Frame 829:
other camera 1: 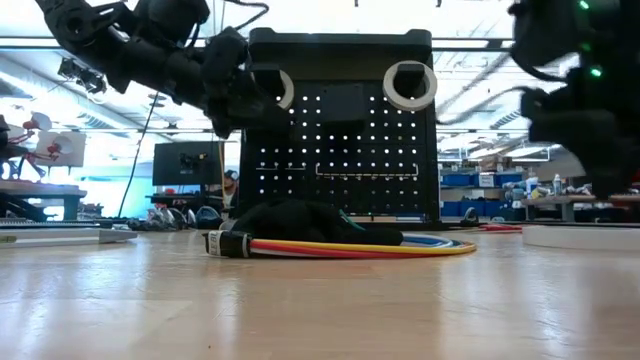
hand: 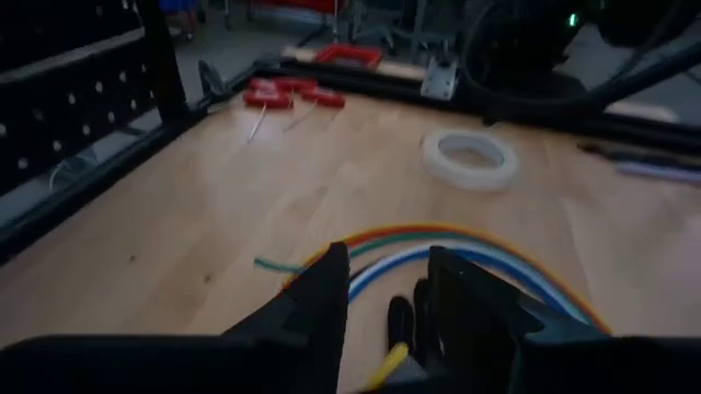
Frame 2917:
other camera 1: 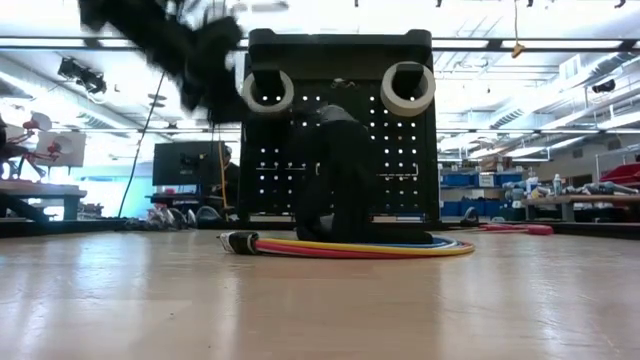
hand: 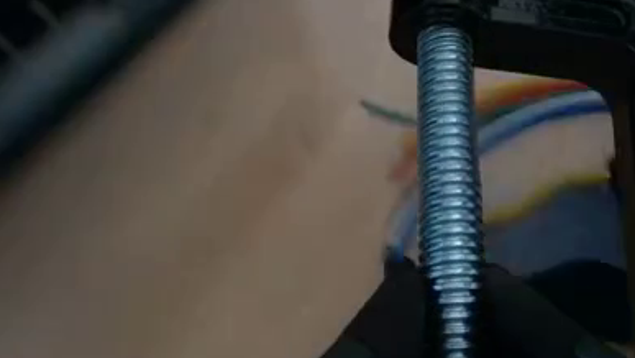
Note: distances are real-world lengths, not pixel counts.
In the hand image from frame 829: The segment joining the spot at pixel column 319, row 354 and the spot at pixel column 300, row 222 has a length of 11.4 inches.
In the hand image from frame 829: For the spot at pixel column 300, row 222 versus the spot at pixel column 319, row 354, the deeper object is the spot at pixel column 300, row 222.
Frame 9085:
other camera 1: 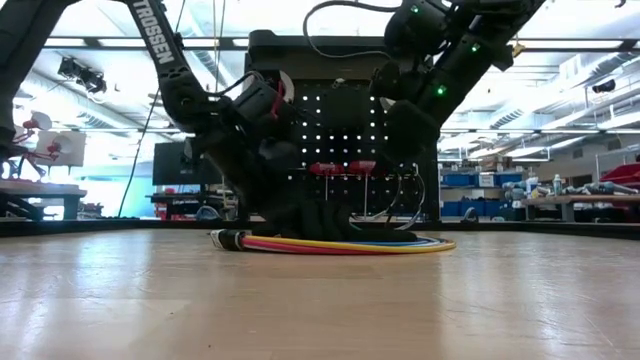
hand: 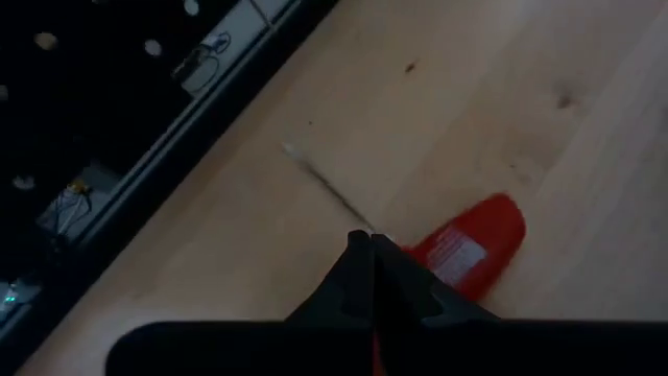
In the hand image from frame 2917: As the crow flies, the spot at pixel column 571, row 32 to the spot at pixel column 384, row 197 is 7.8 inches.
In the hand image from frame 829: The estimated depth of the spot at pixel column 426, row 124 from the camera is 20.9 inches.
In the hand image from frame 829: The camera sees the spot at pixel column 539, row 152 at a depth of 19.2 inches.
